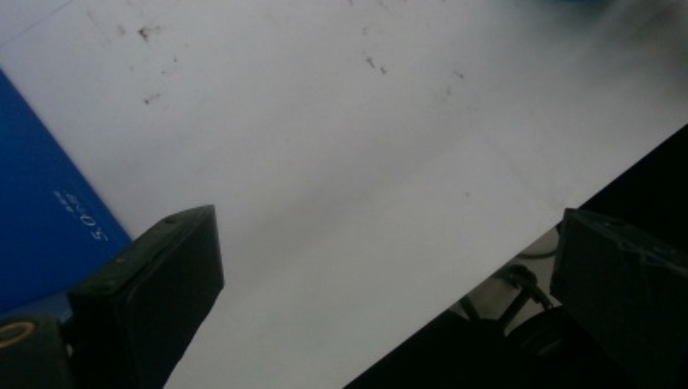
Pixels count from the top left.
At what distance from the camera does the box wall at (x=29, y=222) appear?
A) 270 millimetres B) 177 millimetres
B) 177 millimetres

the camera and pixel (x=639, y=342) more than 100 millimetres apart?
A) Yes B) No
B) No

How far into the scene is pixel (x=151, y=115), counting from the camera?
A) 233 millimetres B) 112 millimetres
A) 233 millimetres

